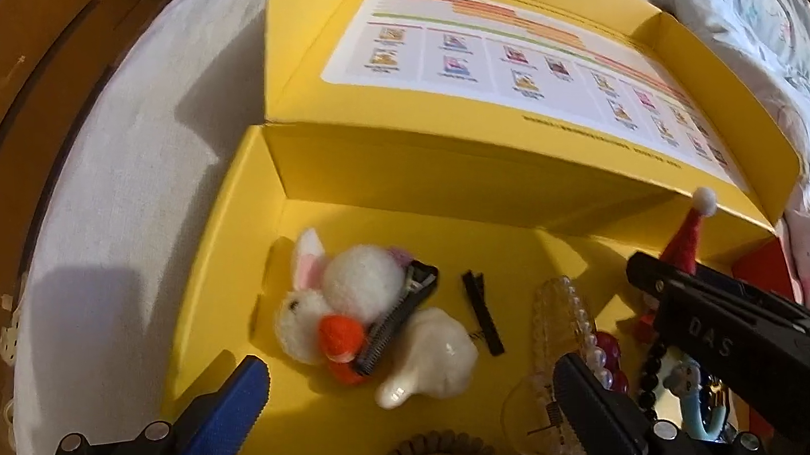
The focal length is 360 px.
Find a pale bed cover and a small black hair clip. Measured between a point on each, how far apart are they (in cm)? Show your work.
Pale bed cover: pixel (116, 205), depth: about 15.1 cm
Small black hair clip: pixel (479, 305), depth: about 15.5 cm
Difference across the image: about 20.4 cm
Depth difference = 15.5 - 15.1 = 0.4 cm
Total distance = sqrt(difference across the image^2 + depth difference^2) = sqrt(20.4^2 + 0.4^2) = 20.4 cm
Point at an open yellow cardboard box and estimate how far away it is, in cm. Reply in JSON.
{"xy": [219, 251], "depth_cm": 11.1}
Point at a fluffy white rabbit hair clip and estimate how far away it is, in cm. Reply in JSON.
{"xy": [345, 303], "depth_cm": 12.5}
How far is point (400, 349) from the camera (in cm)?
12.2
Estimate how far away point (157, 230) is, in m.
0.146
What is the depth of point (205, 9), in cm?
22.2
